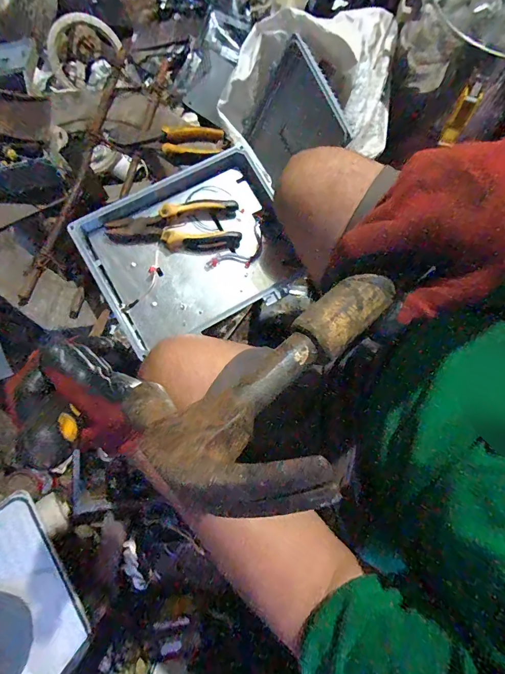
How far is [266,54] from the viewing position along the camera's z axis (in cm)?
66.3

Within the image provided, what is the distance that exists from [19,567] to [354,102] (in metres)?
1.058

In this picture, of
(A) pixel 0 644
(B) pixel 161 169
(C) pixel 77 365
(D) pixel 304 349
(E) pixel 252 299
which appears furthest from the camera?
(A) pixel 0 644

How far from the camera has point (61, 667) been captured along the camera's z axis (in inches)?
21.88

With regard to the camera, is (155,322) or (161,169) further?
(161,169)

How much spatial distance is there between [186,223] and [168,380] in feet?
0.849

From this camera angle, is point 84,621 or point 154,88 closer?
point 84,621

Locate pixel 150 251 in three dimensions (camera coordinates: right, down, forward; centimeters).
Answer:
(-14.6, -12.2, 50.2)

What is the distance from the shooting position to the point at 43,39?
31.36 inches

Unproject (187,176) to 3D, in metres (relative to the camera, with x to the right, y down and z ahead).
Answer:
(-0.094, -0.232, 0.508)

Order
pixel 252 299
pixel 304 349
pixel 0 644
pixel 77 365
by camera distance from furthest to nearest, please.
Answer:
pixel 0 644 > pixel 252 299 > pixel 77 365 > pixel 304 349

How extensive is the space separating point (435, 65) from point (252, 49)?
36.4cm

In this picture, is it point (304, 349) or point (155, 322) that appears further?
point (155, 322)

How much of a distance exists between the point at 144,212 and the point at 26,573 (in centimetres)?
68.3

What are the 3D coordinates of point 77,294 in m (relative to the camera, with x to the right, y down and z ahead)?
(-0.253, -0.061, 0.509)

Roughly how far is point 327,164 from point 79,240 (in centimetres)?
33.7

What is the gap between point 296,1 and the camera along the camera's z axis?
2.874 ft

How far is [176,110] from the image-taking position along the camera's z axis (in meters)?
0.921

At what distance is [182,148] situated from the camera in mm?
546

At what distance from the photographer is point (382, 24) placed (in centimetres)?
64.8

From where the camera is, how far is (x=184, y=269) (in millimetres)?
508

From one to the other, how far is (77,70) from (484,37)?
3.050 ft

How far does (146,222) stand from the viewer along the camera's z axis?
49.9 centimetres
